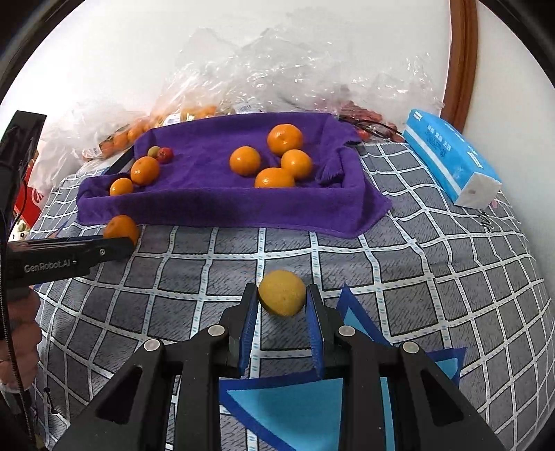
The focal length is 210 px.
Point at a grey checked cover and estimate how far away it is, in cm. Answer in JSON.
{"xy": [442, 274], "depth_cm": 13.4}
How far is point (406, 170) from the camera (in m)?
0.229
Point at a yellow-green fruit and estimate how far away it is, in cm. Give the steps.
Location: (282, 291)
Opposite edges: (258, 293), (305, 293)
Span in the image = 305 - 258 = 47 px
Real span ≈ 2.4 cm
Distance = focal length × real span / span in the image = 210 × 2.4 / 47 = 10.7 cm
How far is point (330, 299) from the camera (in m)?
0.136
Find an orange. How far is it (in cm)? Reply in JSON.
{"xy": [284, 138], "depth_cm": 23.0}
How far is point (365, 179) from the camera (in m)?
0.179
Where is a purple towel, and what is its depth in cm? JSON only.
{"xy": [197, 190], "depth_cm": 16.6}
